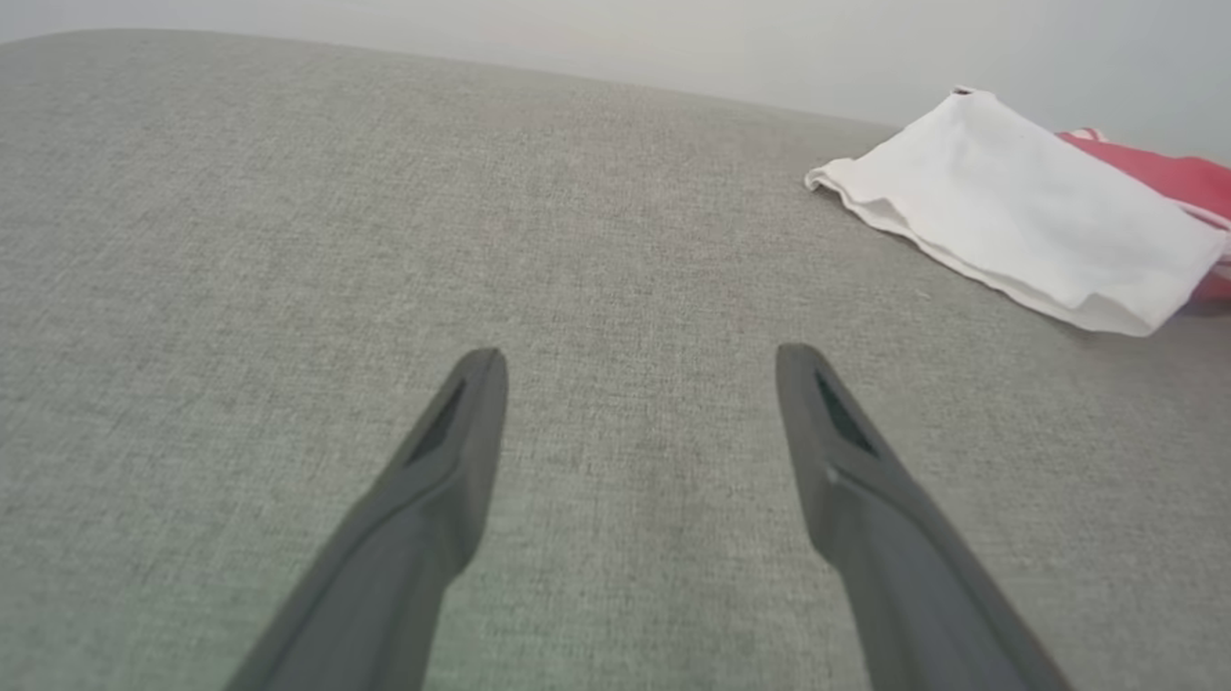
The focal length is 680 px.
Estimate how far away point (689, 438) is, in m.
0.173
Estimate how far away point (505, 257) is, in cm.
21.8
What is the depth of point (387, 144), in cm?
26.7
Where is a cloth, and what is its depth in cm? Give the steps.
Location: (1021, 212)
Endpoints: (984, 282), (1063, 141)
Apparent size = sqrt((1063 - 984)^2 + (282 - 141)^2) = 162 px
Real size ≈ 5.7 cm
Depth = focal length * real size / apparent size = 680 * 5.7 / 162 = 23.9 cm
